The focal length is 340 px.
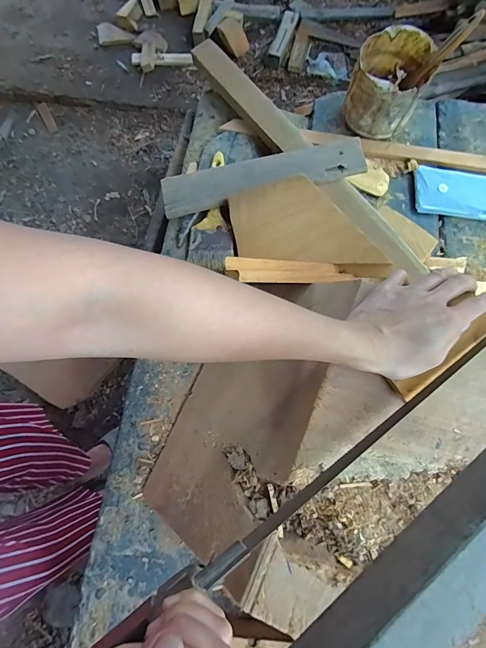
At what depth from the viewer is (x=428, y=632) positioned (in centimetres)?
12.0

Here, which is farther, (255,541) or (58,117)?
(58,117)

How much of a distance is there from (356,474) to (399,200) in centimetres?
47.2

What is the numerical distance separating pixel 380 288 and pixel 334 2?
1.95 m

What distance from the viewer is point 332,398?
0.32 meters

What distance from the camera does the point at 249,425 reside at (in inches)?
14.74

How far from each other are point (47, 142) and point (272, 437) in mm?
1573

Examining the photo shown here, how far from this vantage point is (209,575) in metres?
0.26

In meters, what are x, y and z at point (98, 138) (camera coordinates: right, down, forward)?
(-0.588, -0.756, 1.384)

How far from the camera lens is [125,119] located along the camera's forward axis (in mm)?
1387

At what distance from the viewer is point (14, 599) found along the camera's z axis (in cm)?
49.1

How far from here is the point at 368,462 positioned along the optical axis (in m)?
0.31

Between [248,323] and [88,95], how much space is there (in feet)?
5.39

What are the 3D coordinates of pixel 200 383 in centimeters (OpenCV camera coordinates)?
(-5.9, 8.2, 47.4)

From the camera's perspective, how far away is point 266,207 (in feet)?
1.61

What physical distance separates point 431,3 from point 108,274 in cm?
186.5

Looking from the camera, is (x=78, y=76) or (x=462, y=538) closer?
(x=462, y=538)

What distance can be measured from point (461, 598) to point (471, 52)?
163.5 centimetres

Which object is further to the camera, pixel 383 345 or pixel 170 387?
pixel 170 387

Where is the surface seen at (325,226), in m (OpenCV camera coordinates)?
(0.113, -0.133, 0.463)

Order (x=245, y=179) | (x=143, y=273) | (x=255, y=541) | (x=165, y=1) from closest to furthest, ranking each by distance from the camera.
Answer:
(x=143, y=273), (x=255, y=541), (x=245, y=179), (x=165, y=1)

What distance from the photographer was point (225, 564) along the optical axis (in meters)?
0.26

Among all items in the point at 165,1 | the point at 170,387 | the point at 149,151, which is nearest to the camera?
the point at 170,387
